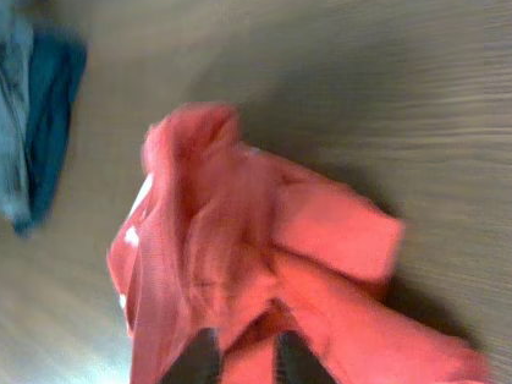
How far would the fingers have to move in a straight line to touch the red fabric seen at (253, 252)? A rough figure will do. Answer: 13cm.
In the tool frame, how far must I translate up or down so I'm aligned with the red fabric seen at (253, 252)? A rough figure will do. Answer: Down 4cm.
